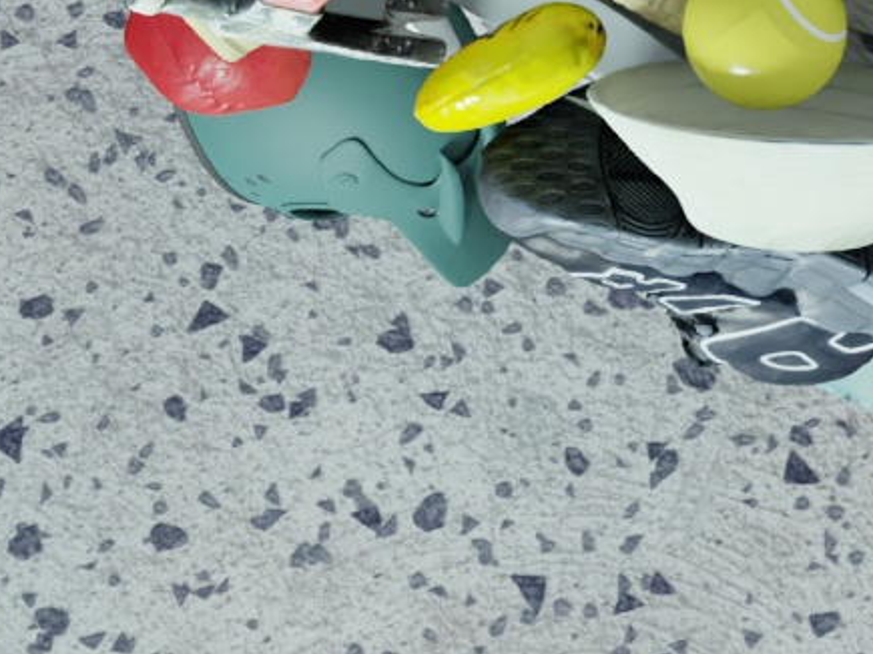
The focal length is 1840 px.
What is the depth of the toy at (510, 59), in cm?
81.9
